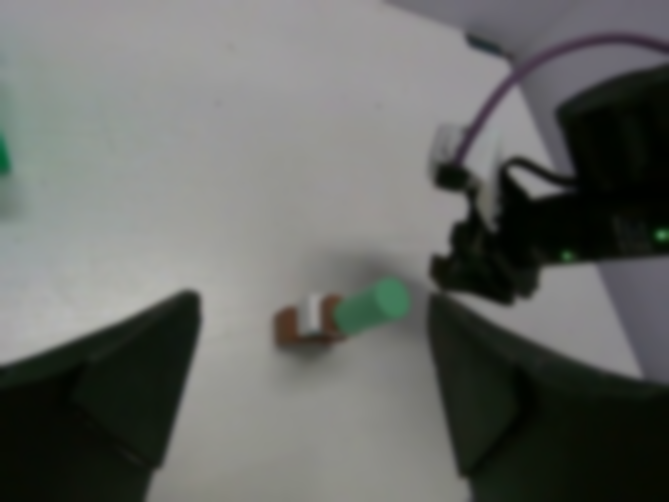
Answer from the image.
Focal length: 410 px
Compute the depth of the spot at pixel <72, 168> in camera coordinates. 340 millimetres
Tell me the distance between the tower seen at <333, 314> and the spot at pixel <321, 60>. 372 millimetres
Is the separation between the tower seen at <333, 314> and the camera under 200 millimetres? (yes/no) no
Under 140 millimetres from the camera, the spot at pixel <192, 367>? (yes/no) no
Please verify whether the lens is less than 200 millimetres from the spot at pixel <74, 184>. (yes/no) no
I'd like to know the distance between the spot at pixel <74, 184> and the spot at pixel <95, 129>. 59 millimetres
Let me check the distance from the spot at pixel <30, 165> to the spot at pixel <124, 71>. 133 millimetres
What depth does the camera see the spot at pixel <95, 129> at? 361 millimetres
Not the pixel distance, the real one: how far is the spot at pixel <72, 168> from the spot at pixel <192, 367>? 193 millimetres
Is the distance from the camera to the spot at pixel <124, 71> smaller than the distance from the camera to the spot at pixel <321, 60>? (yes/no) yes
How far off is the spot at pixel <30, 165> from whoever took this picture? 325 millimetres
